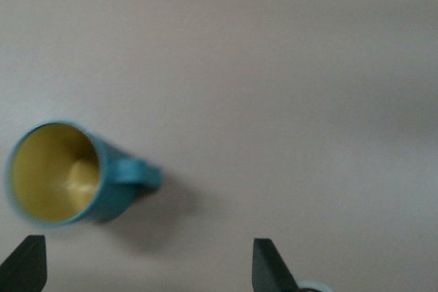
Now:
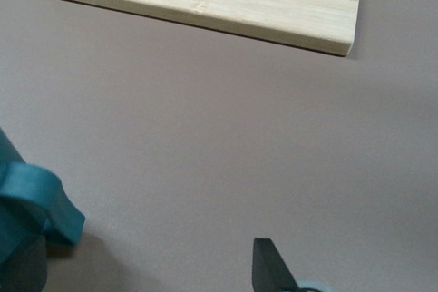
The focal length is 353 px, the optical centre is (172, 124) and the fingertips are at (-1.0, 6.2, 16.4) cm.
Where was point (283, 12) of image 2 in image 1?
out of view
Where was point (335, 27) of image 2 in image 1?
out of view
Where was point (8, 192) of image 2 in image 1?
[123, 179]
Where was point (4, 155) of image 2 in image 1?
[111, 157]
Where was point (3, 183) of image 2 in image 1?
[117, 175]
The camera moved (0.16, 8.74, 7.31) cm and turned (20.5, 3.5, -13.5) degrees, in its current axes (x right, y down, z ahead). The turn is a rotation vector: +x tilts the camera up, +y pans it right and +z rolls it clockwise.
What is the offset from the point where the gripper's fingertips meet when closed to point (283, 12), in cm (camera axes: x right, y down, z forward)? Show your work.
In image 1: out of view, so can't triangulate
Estimated depth ≈ 33.5 cm
Right of the camera = (x − centre x) × depth / focal length = (283 − 172) × 33.5 / 353 = 10.5 cm
Down from the camera = (y − centre y) × depth / focal length = (12 − 124) × 33.5 / 353 = -10.6 cm
Offset = (right, down, depth) − fingertips = (10.5, -10.6, 33.5) − (-1.0, 6.2, 16.4) = (11.5, -16.8, 17.1) cm
Between the fingers? no
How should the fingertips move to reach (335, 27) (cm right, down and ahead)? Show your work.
In image 1: out of view, so can't triangulate
Estimated depth ≈ 31.9 cm
Right of the camera = (x − centre x) × depth / focal length = (335 − 172) × 31.9 / 353 = 14.7 cm
Down from the camera = (y − centre y) × depth / focal length = (27 − 124) × 31.9 / 353 = -8.8 cm
Offset = (right, down, depth) − fingertips = (14.7, -8.8, 31.9) − (-1.0, 6.2, 16.4) = (15.7, -15.0, 15.5) cm
Between the fingers? no
